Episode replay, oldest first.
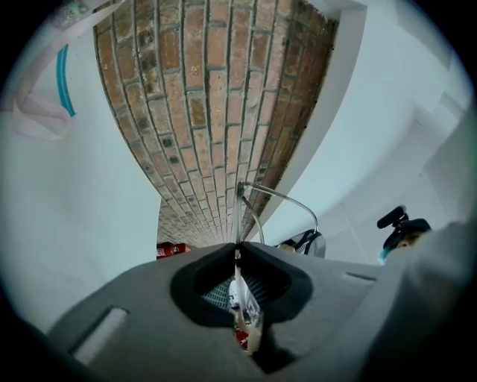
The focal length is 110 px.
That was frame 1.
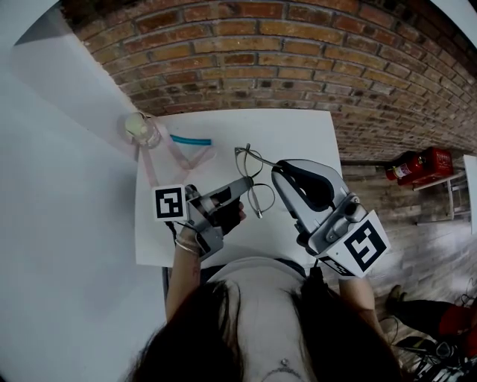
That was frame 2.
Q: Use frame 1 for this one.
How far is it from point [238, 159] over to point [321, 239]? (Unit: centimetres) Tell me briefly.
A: They're about 43.6 centimeters apart.
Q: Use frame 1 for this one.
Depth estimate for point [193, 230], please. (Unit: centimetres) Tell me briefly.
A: Around 102.2 centimeters.
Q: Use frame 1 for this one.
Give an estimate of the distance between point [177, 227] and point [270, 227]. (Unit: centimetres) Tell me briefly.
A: Roughly 86.4 centimeters in a straight line.
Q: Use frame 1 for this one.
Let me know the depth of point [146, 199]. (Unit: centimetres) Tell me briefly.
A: I'd say 40.0 centimeters.
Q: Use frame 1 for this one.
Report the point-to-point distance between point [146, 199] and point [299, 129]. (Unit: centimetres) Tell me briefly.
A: About 73.2 centimeters apart.
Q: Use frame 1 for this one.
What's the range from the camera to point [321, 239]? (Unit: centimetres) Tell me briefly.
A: About 13.5 centimeters from the camera.
